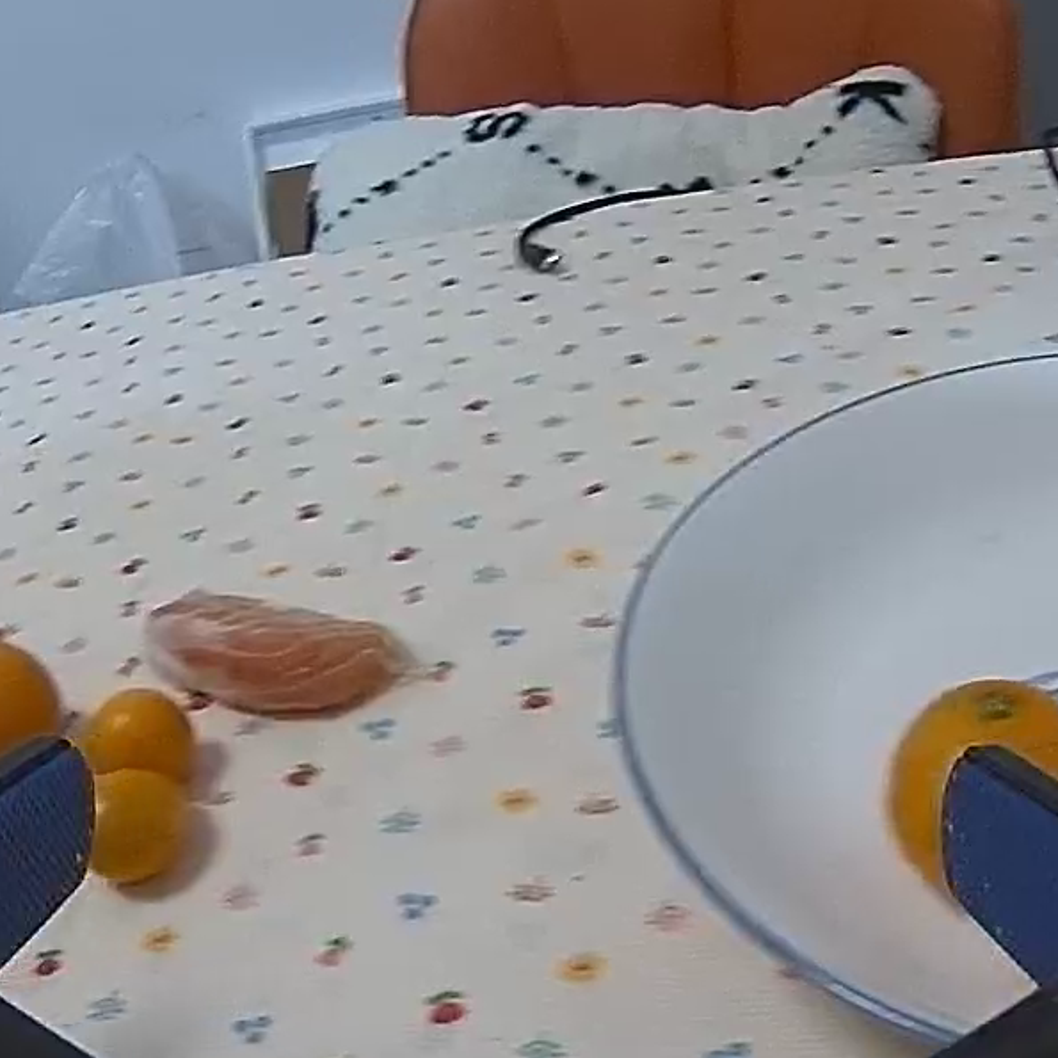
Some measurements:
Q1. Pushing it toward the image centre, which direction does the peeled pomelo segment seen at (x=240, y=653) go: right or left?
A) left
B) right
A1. B

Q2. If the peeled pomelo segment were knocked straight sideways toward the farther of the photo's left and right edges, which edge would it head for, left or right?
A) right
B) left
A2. A

